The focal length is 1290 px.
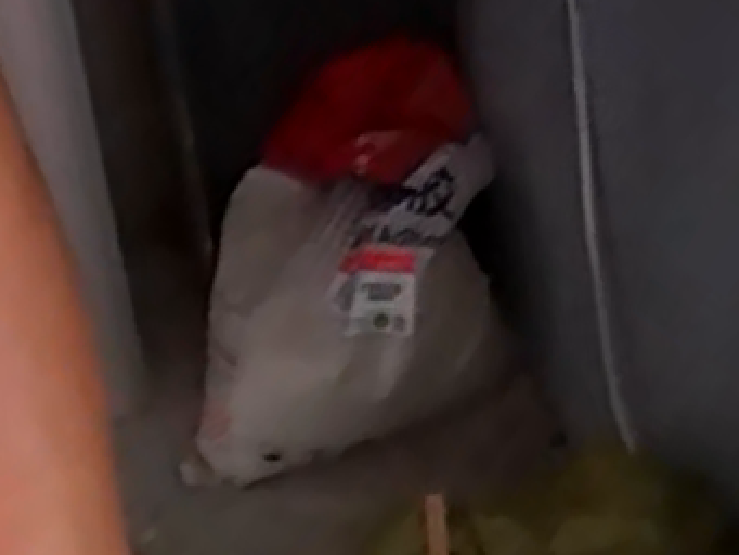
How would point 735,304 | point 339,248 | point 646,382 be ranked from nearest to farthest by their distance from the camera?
point 735,304 → point 646,382 → point 339,248

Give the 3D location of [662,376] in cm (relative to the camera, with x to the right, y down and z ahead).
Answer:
(27.7, 9.3, 119.1)

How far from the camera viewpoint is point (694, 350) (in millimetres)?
1115

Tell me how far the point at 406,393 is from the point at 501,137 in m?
0.32

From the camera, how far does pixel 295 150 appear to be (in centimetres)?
153.1

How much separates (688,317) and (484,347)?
40.4cm

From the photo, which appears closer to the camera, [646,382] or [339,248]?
[646,382]

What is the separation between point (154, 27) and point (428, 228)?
13.72 inches

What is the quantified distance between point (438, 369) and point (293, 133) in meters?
0.33

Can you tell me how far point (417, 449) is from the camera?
58.62 inches

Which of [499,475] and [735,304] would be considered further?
[499,475]

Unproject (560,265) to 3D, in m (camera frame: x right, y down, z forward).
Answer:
(0.206, -0.013, 1.371)

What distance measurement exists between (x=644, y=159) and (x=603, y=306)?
0.576 feet

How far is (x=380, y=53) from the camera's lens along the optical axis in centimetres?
155.7

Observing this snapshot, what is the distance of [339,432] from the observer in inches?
56.28

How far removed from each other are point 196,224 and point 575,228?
449 millimetres

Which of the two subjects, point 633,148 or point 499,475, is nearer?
point 633,148

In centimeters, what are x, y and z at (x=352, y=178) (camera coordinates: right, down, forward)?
(-1.6, -10.9, 146.0)

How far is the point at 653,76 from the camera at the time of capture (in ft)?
3.56

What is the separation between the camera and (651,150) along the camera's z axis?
1.11 m

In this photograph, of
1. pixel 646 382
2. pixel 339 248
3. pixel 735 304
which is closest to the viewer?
pixel 735 304

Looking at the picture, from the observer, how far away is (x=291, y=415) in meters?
1.45

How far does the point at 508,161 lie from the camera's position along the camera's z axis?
145.7 centimetres
